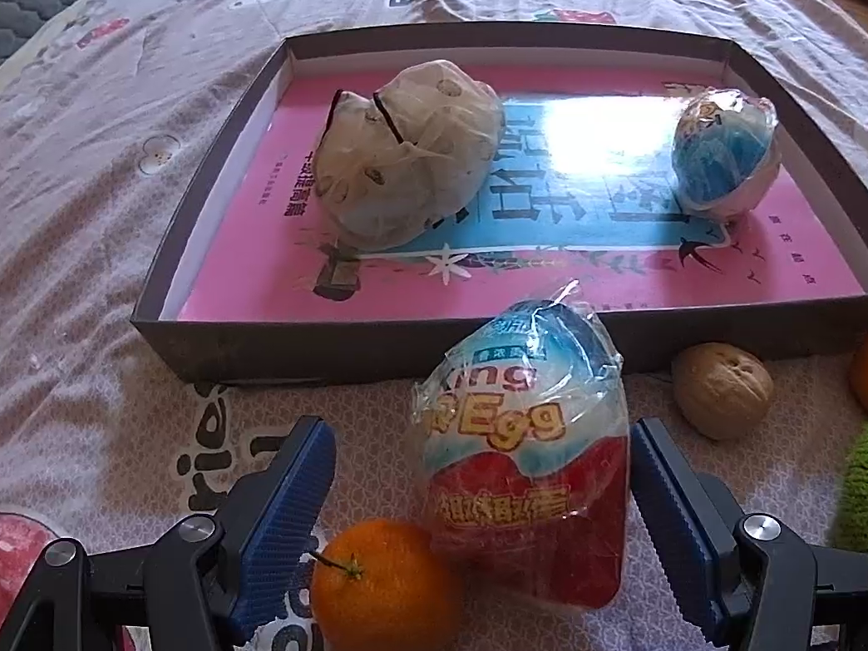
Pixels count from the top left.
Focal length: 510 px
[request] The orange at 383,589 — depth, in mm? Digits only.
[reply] 100
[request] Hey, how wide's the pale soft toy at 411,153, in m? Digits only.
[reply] 0.083
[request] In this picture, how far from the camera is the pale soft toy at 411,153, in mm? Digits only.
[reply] 194
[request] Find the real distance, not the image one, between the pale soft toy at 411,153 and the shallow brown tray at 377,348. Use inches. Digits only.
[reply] 3.3
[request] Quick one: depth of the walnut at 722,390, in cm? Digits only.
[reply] 13.9
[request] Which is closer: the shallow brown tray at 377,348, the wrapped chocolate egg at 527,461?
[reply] wrapped chocolate egg
